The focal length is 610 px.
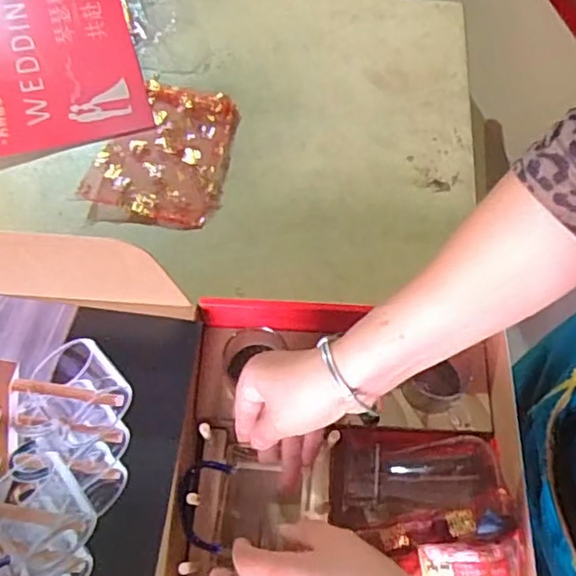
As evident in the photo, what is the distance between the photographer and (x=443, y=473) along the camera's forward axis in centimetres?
52.9

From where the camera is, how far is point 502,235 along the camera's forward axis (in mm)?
377

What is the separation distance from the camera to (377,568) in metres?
0.403

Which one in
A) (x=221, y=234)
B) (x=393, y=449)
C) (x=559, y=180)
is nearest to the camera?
(x=559, y=180)

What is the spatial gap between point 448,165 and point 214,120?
11.79 inches

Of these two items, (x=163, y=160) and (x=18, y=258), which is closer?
(x=18, y=258)

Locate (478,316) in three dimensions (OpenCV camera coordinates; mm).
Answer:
(128, 19, 406)

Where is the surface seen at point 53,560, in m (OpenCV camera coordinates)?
(-0.174, 0.202, 0.455)

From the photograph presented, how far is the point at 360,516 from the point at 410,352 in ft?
0.568

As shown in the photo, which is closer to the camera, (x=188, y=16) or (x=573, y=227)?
(x=573, y=227)

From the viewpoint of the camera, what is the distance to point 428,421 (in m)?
0.561

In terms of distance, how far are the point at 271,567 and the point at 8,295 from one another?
0.323m

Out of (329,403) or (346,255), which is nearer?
(329,403)

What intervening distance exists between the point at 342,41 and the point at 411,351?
0.579 m

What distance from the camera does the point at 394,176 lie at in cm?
75.0

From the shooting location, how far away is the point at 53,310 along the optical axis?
532 mm

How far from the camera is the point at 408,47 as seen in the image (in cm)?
84.7

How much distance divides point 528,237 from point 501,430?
0.798 ft

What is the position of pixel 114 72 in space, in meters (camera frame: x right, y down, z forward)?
(-0.225, -0.279, 0.782)

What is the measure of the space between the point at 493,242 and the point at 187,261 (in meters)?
0.376

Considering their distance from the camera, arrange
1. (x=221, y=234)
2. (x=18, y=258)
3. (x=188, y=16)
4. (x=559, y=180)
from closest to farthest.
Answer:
(x=559, y=180)
(x=18, y=258)
(x=221, y=234)
(x=188, y=16)

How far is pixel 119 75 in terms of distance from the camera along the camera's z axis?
781 millimetres

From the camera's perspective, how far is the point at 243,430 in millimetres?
520
